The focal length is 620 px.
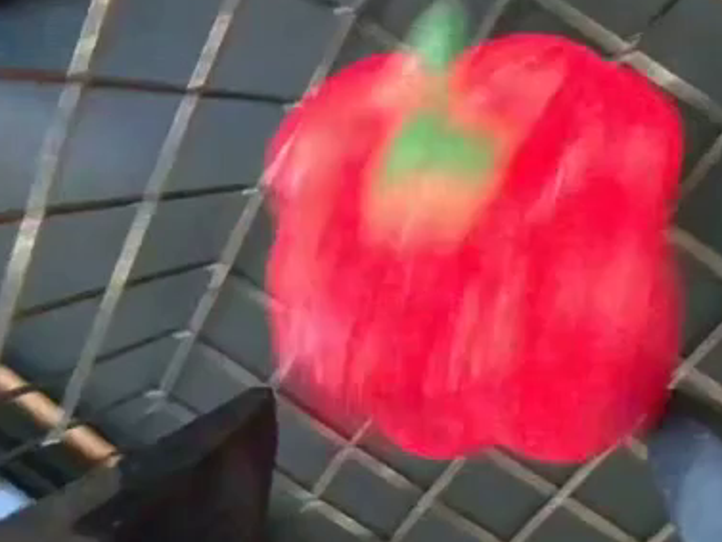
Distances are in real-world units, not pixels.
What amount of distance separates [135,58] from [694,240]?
0.477 feet

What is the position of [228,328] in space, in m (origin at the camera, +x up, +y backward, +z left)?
(-0.017, -0.179, 0.037)

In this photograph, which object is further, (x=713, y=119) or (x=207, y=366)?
(x=207, y=366)

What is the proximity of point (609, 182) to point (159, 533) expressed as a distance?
7.6 centimetres

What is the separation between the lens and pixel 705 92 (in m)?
0.13

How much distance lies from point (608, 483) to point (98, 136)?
0.17 metres

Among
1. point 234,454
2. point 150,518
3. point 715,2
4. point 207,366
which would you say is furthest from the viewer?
point 207,366

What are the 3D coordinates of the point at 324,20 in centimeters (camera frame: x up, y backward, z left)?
(5.8, -14.9, 0.8)

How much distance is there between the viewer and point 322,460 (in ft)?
0.61

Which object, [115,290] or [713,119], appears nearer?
[713,119]

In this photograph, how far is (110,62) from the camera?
0.17 meters

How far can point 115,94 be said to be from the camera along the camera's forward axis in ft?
0.55

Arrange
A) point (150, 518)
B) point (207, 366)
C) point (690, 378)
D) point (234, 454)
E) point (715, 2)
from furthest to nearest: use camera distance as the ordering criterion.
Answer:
point (207, 366) → point (690, 378) → point (715, 2) → point (234, 454) → point (150, 518)

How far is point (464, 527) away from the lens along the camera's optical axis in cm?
18.0

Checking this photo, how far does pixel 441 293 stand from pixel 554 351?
0.02 metres

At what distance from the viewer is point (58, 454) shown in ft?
0.69

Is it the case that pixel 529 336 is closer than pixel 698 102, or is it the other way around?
pixel 529 336

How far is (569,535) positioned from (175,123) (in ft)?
0.52

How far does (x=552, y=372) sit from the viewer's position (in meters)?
0.09

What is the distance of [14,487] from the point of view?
20.5cm

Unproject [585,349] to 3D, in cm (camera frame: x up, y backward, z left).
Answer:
(-1.2, -9.0, -3.4)

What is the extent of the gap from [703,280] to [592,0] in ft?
0.23

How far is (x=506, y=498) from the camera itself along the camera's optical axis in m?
0.17
